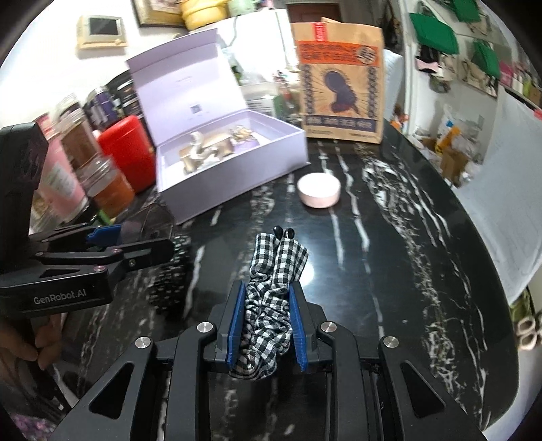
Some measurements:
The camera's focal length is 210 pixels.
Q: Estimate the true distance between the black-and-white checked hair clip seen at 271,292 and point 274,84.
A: About 486 mm
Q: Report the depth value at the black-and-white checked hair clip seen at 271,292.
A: About 113 mm
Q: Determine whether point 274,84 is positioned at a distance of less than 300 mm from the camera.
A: No
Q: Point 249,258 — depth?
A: About 217 mm
